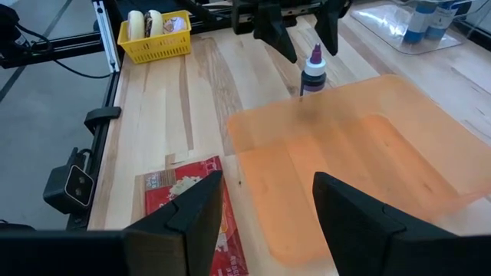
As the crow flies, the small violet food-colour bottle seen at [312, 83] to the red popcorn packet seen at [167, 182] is 24 cm.
